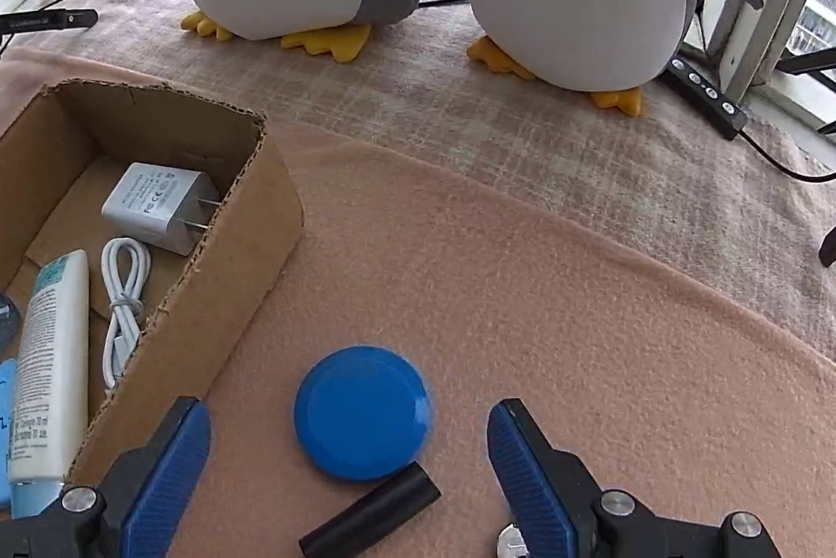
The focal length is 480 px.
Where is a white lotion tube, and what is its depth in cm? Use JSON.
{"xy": [54, 361], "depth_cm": 17.2}
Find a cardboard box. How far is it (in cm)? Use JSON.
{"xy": [268, 221], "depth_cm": 17.5}
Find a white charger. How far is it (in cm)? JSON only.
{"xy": [159, 202], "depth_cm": 20.0}
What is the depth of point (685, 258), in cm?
18.5
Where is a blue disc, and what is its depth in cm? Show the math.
Position in the image: (361, 412)
Edge pixels: (300, 445), (424, 382)
Size in pixels = sqrt((424 - 300)**2 + (445 - 382)**2) = 139 px
Physical size ~ 5.0 cm
Depth = focal length * physical size / size in pixels = 480 * 5.0 / 139 = 17.3 cm
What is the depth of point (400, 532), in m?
0.157
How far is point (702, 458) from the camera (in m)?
0.145
